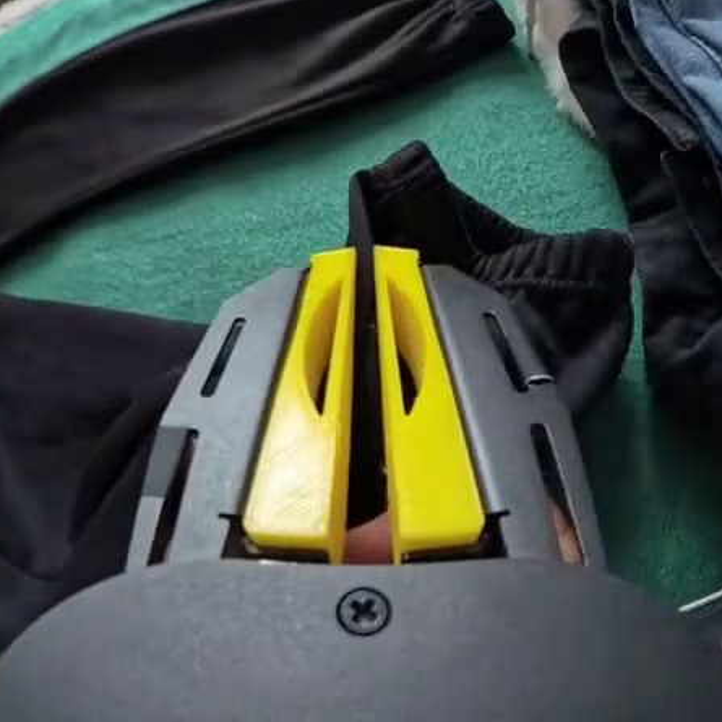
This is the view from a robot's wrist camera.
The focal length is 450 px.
deeper of the surface at <588, 154> and the surface at <281, 44>:
surface at <281, 44>
lens-to-surface at <167, 94> distance (mm):
299
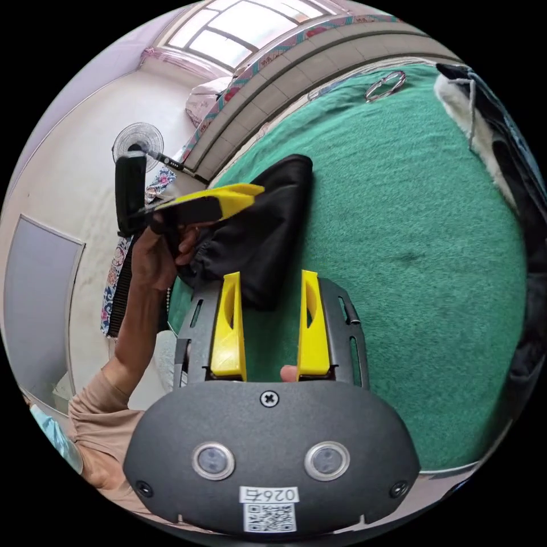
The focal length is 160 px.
deeper of the surface at <395, 309> and the surface at <231, 353>:
surface at <395, 309>
lens-to-surface at <387, 295> distance (mm):
123
